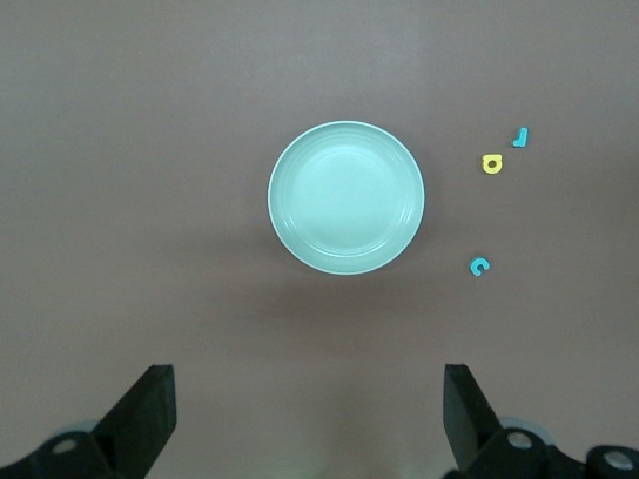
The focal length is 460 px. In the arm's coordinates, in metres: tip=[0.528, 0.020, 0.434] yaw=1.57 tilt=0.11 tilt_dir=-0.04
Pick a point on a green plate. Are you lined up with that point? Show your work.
Green plate: pixel (347, 197)
Where the gripper would land: (332, 184)
Error right in the image ≈ 0.018 m
Error up in the image ≈ -0.018 m
Image right, in the arm's axes = (cos(yaw), sin(yaw)) = (cos(1.57), sin(1.57)) = (0.001, 1.000)
Image up, in the arm's axes = (-sin(yaw), cos(yaw)) = (-1.000, 0.001)
Move = error right × image right + error up × image up = 0.018 × (0.001, 1.000) + (-0.018) × (-1.000, 0.001) = (0.018, 0.018) m
Goal = tip + move = (0.528, 0.020) + (0.018, 0.018) = (0.546, 0.038) m
Distance to move = √(0.018² + 0.018²) = 0.025 m
Lined up (within 0.02 m)? 0.025 ≥ 0.02, so no
